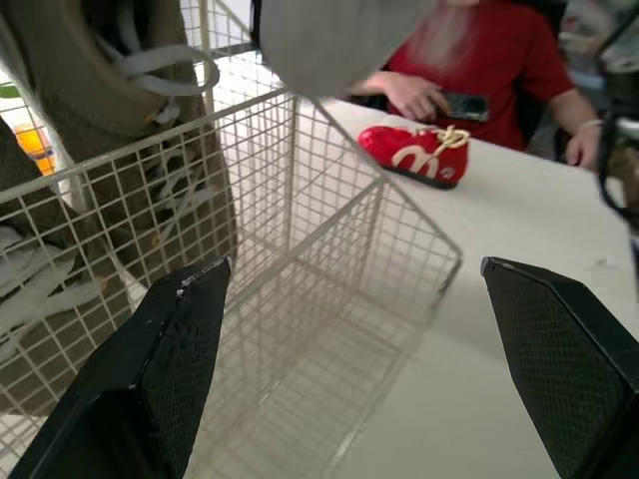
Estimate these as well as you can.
1. At which pixel can you see a red shoe, and how far away, in mm? It may not be in the frame, in which case answer "NOT_FOUND".
[414, 154], 524 mm
